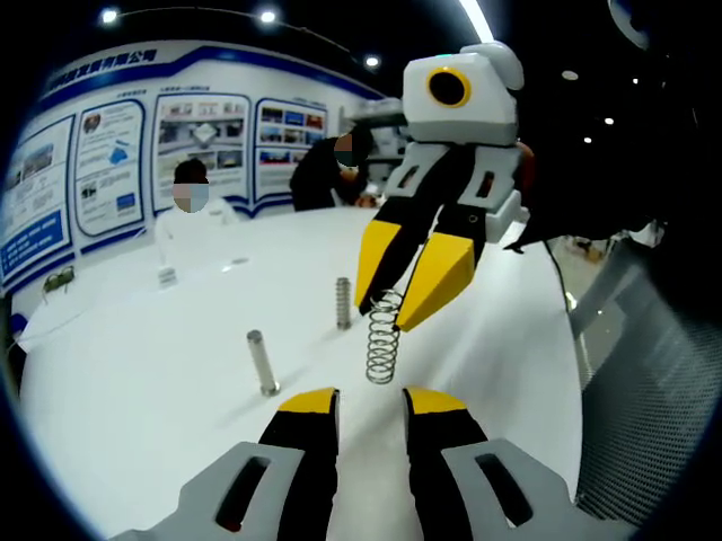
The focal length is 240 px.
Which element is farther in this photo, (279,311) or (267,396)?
(279,311)

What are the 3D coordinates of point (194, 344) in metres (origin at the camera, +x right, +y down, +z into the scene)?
(-0.190, 0.075, 0.207)

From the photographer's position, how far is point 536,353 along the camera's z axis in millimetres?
209

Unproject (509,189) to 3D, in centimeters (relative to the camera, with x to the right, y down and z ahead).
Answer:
(7.4, -4.5, 10.2)

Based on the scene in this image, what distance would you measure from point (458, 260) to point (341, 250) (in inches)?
18.16

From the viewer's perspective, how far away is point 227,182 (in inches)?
69.87

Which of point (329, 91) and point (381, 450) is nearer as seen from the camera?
point (381, 450)

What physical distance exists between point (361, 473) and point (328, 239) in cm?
59.0

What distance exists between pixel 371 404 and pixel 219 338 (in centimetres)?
18.0

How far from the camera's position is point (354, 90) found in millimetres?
2486

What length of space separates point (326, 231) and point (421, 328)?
0.555m

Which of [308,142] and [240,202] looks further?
[308,142]

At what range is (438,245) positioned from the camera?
0.331 ft

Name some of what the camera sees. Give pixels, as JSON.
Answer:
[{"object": "white table", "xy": [137, 395]}]

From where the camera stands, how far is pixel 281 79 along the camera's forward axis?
1.725m

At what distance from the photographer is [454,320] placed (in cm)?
28.1

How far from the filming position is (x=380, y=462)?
0.388ft

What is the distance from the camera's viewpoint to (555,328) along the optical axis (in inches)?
9.86
